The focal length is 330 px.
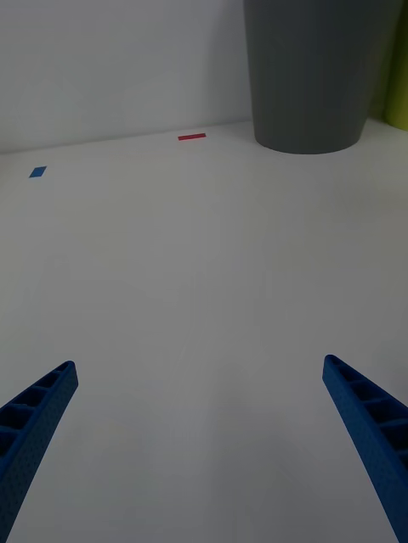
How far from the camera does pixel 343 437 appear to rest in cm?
17.7

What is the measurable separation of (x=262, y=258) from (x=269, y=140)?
10.13 inches

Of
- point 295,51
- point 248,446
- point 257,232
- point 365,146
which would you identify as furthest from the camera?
point 365,146

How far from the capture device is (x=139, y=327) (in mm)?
247

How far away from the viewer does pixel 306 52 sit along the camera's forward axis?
37.4 cm

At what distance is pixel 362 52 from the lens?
372 mm

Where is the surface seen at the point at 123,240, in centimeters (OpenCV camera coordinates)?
(-7.9, -3.3, 33.5)

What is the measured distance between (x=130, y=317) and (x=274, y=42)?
0.356 m

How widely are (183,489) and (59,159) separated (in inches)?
19.81

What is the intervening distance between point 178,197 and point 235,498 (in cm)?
31.1

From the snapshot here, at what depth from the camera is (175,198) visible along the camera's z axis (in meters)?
0.393

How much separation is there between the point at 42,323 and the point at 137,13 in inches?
18.04

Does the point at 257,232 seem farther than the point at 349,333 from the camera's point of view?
Yes

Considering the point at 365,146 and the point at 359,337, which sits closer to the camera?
the point at 359,337

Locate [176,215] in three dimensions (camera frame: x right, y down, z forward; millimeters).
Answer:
(-29, -64, 364)

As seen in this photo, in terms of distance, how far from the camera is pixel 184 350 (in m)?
0.227

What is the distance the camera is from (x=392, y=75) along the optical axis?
19.10 inches

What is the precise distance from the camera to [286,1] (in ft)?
1.141

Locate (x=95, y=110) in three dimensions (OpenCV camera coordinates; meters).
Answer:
(-0.175, -0.266, 0.541)

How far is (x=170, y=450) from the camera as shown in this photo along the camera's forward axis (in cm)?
17.9

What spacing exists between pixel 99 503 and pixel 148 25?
0.568m

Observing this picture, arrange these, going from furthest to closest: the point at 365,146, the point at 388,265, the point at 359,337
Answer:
the point at 365,146, the point at 388,265, the point at 359,337

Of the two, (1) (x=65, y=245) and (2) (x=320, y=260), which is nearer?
(2) (x=320, y=260)
